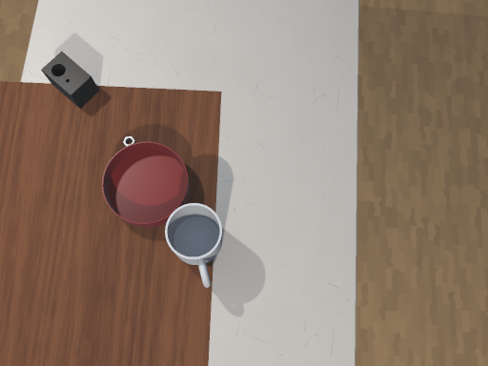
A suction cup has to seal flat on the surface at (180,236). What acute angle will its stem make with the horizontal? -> 89°.
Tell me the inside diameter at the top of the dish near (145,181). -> 0.122 meters.
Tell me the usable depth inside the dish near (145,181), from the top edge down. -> 0.029 meters.
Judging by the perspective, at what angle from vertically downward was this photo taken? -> 15°.
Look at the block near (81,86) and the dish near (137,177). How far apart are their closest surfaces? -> 0.111 meters.
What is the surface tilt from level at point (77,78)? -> 0°.
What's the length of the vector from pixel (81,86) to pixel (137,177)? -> 0.162 meters.
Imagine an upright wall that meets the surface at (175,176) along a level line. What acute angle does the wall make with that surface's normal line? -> 0°.
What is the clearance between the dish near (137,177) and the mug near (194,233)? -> 0.010 meters.
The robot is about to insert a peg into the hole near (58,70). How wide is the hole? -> 0.021 meters.
